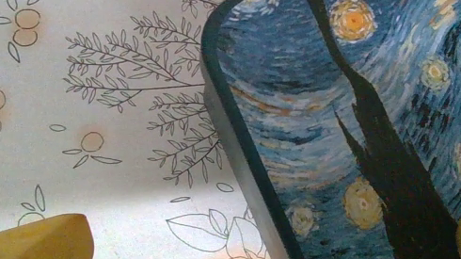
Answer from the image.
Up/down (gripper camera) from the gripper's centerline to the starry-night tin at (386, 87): up
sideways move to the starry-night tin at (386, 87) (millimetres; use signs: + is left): -29
